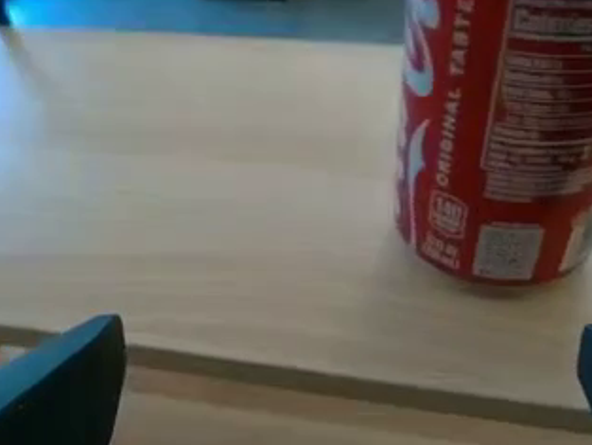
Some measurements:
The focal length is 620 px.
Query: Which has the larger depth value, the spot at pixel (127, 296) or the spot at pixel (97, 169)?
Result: The spot at pixel (97, 169)
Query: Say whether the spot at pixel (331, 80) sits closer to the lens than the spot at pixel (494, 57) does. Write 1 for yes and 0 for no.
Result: 0
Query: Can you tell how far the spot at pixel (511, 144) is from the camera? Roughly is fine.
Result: 6 inches
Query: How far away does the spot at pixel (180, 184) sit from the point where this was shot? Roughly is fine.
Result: 9 inches
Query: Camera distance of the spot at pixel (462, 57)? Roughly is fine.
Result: 5 inches
